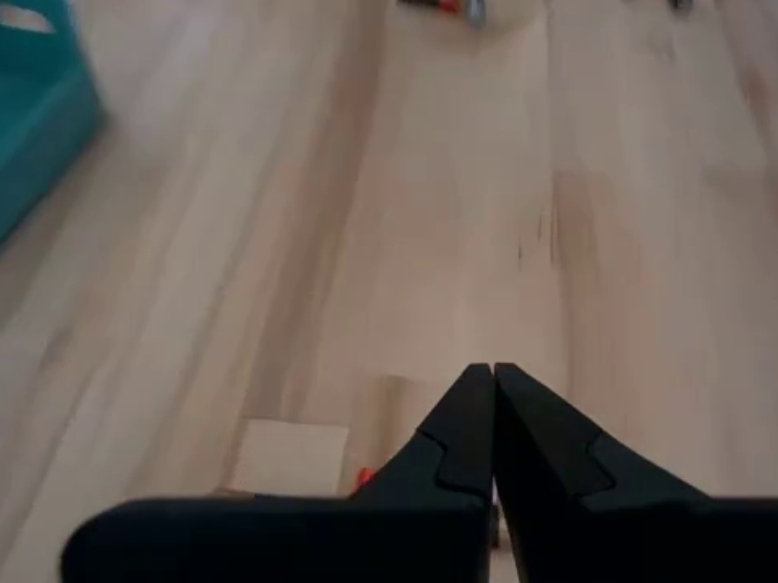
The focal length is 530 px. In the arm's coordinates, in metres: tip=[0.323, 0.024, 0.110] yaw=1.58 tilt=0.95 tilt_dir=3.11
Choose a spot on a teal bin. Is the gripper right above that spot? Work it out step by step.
Teal bin: at (8, 104)
Where the gripper would land: (449, 511)
Gap right in the image ≈ -0.255 m
Gap up in the image ≈ 0.216 m
Image right, in the arm's axes = (cos(yaw), sin(yaw)) = (cos(1.58), sin(1.58)) = (-0.009, 1.000)
Image up, in the arm's axes = (-sin(yaw), cos(yaw)) = (-1.000, -0.009)
Move = gap right · image right + gap up · image up = -0.255 · (-0.009, 1.000) + 0.216 · (-1.000, -0.009) = (-0.214, -0.257) m
Goal = tip + move = (0.323, 0.024) + (-0.214, -0.257) = (0.109, -0.233) m
Length of the move = √((-0.214)² + (-0.257)²) = 0.334 m
Lined up (within 0.02 m)? 0.334 ≥ 0.02, so no
